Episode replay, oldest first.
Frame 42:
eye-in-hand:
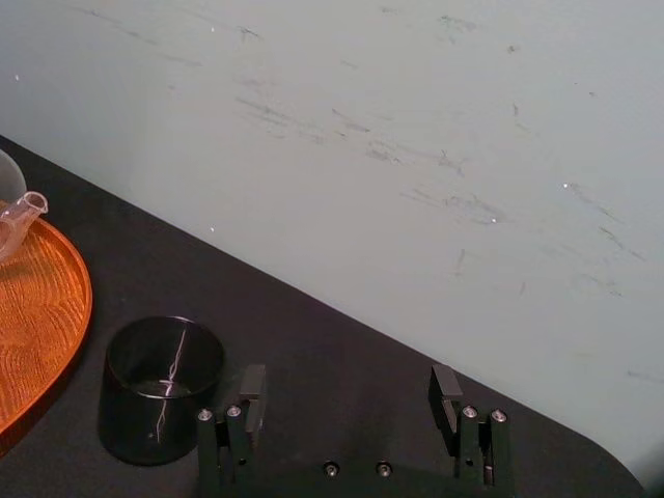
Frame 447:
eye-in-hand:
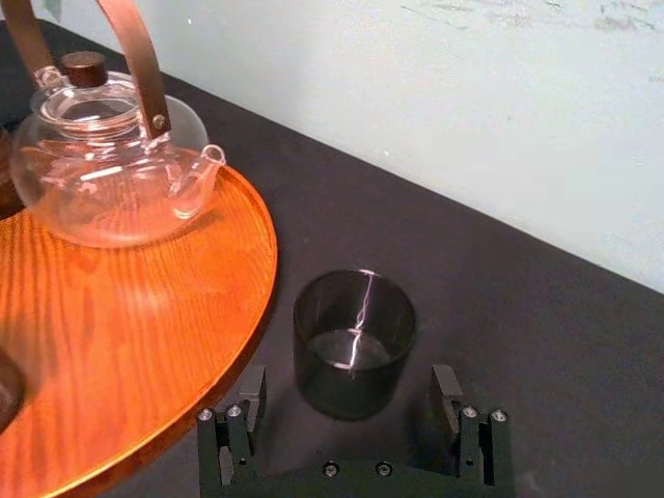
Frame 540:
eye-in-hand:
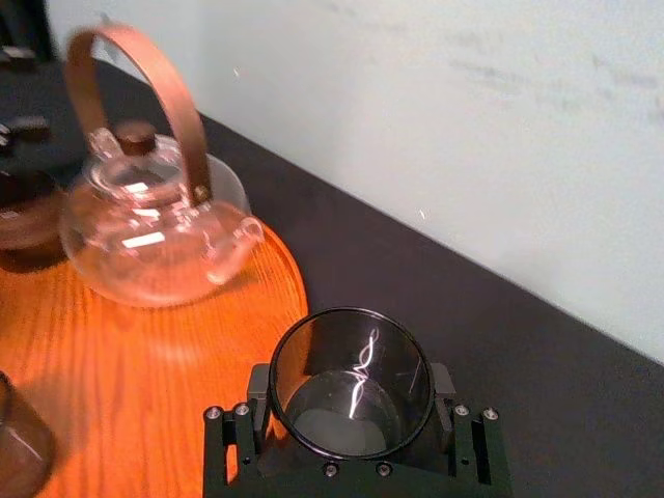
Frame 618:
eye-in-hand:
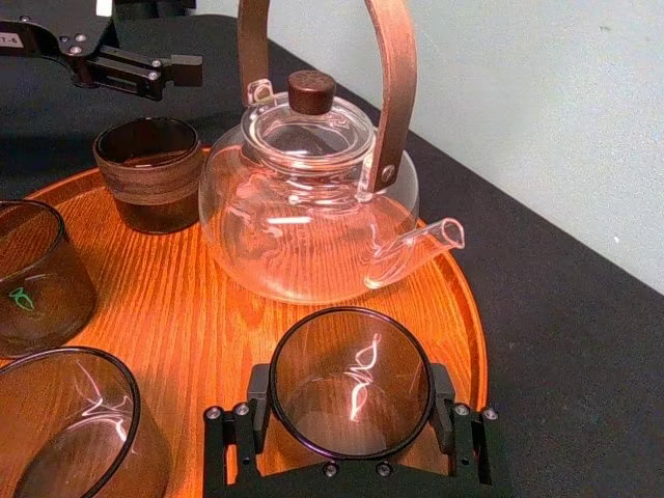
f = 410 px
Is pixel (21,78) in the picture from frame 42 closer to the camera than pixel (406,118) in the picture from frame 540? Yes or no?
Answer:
no
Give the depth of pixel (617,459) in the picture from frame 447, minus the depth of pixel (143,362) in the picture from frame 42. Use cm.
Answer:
-4.2 cm
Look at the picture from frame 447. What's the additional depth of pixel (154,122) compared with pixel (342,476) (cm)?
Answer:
13.5 cm
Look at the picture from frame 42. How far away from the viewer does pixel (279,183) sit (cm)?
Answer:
41.7 cm
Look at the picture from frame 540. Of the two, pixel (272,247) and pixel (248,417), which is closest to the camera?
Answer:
pixel (248,417)
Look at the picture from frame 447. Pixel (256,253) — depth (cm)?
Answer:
31.3 cm
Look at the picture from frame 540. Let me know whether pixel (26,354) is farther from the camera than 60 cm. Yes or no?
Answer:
no
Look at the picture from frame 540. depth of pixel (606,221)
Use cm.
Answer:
29.9 cm
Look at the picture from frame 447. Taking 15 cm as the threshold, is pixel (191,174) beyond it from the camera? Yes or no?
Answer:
yes
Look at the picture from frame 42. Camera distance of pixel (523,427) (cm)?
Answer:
37.4 cm
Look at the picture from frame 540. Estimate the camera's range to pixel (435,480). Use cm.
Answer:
12.8 cm
